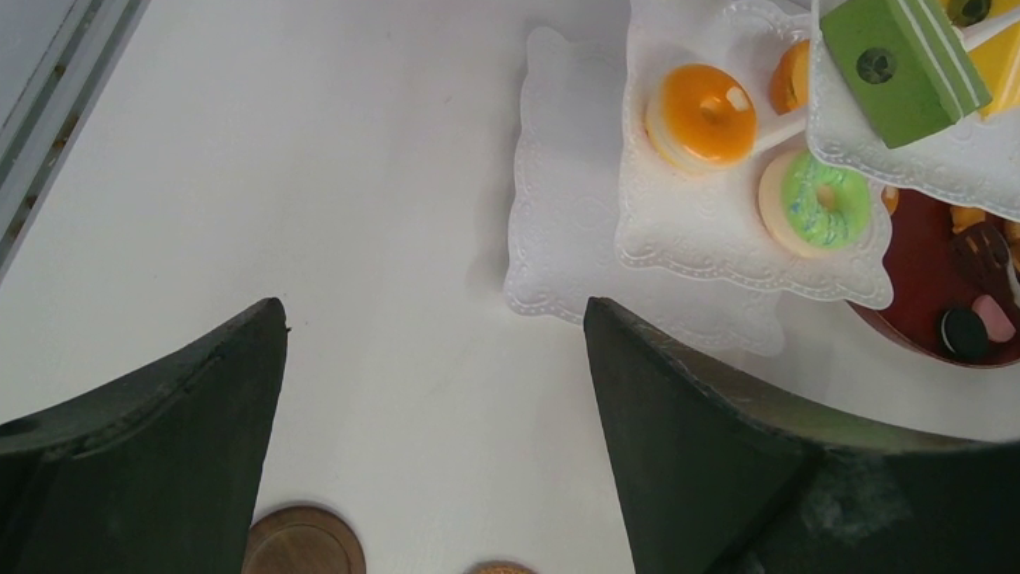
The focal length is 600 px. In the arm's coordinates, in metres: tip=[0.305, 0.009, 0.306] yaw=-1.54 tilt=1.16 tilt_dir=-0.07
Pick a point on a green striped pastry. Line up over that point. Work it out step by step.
Green striped pastry: at (916, 83)
Spot straight below the gripper: (344, 371)
Gap right in the image ≈ 0.201 m
Gap up in the image ≈ 0.101 m
Image right, in the arm's axes = (cos(yaw), sin(yaw)) = (cos(-1.54), sin(-1.54)) = (0.031, -1.000)
Image up, in the arm's axes = (-sin(yaw), cos(yaw)) = (1.000, 0.031)
Move = gap right × image right + gap up × image up = 0.201 × (0.031, -1.000) + 0.101 × (1.000, 0.031) = (0.107, -0.198) m
Target = tip + move = (0.305, 0.009) + (0.107, -0.198) = (0.412, -0.189) m
Length of the move = √(0.107² + (-0.198)²) = 0.225 m
Lined up already (within 0.02 m)? 0.225 ≥ 0.02, so no
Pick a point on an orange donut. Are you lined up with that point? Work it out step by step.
Orange donut: at (700, 114)
Spot straight below the gripper: (344, 371)
Gap right in the image ≈ 0.189 m
Gap up in the image ≈ 0.141 m
Image right, in the arm's axes = (cos(yaw), sin(yaw)) = (cos(-1.54), sin(-1.54)) = (0.031, -1.000)
Image up, in the arm's axes = (-sin(yaw), cos(yaw)) = (1.000, 0.031)
Move = gap right × image right + gap up × image up = 0.189 × (0.031, -1.000) + 0.141 × (1.000, 0.031) = (0.147, -0.185) m
Target = tip + move = (0.305, 0.009) + (0.147, -0.185) = (0.452, -0.176) m
Length of the move = √(0.147² + (-0.185)²) = 0.236 m
Lined up (within 0.02 m)? 0.236 ≥ 0.02, so no
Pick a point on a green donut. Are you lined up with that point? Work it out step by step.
Green donut: at (825, 191)
Spot straight below the gripper: (344, 371)
Gap right in the image ≈ 0.275 m
Gap up in the image ≈ 0.103 m
Image right, in the arm's axes = (cos(yaw), sin(yaw)) = (cos(-1.54), sin(-1.54)) = (0.031, -1.000)
Image up, in the arm's axes = (-sin(yaw), cos(yaw)) = (1.000, 0.031)
Move = gap right × image right + gap up × image up = 0.275 × (0.031, -1.000) + 0.103 × (1.000, 0.031) = (0.112, -0.272) m
Target = tip + move = (0.305, 0.009) + (0.112, -0.272) = (0.417, -0.263) m
Length of the move = √(0.112² + (-0.272)²) = 0.294 m
Lined up (within 0.02 m)? 0.294 ≥ 0.02, so no
